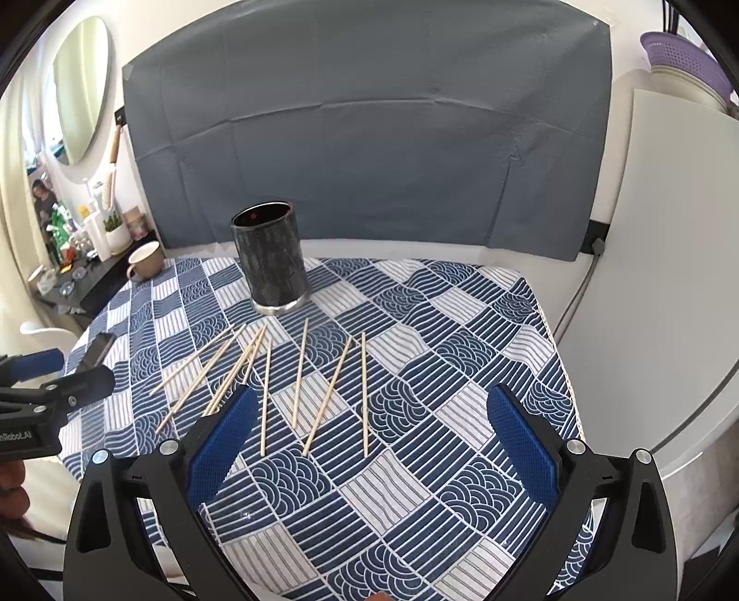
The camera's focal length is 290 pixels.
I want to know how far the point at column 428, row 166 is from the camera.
~498 mm
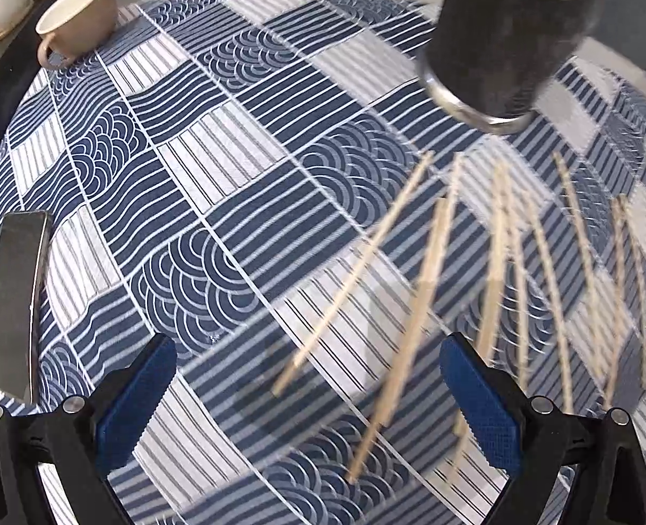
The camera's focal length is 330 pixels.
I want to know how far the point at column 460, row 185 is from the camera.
~216 mm
